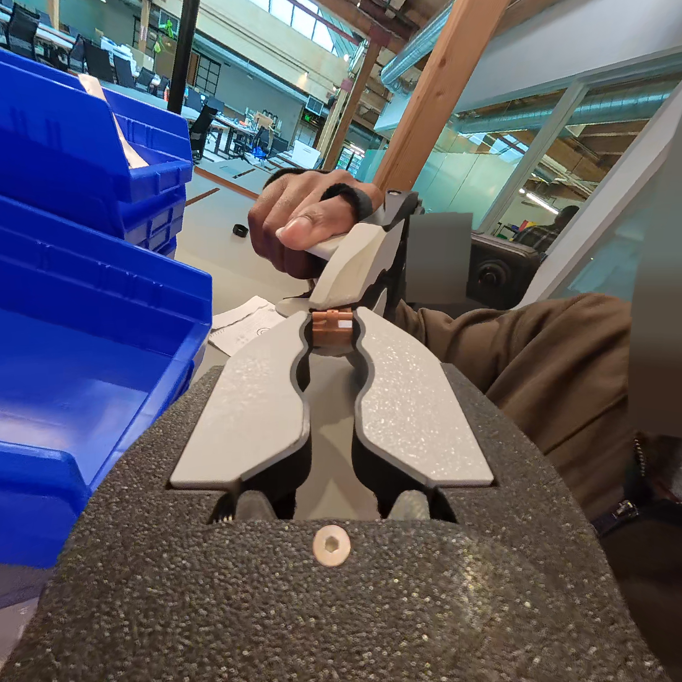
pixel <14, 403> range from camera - 22 centimetres
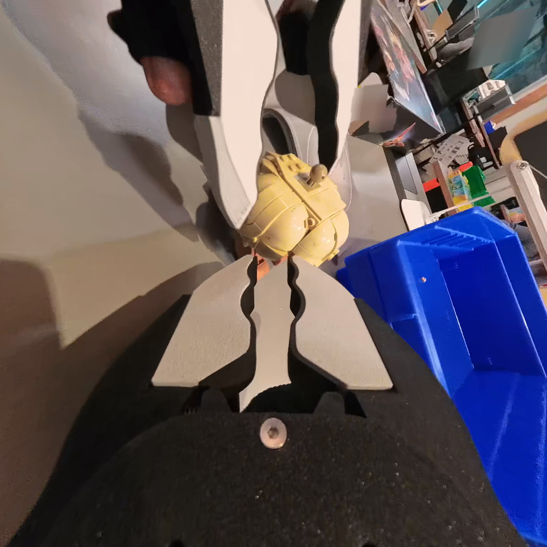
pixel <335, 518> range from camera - 4 centimetres
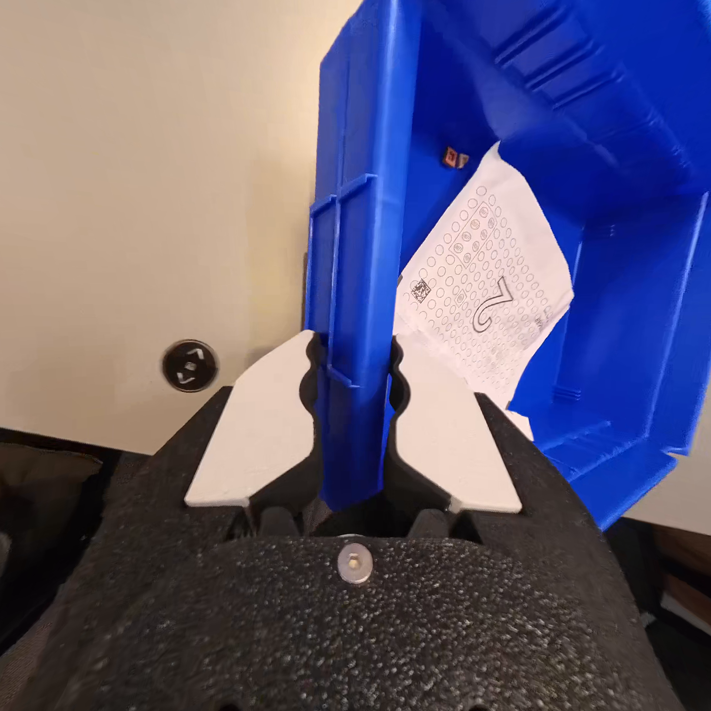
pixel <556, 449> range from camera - 23 centimetres
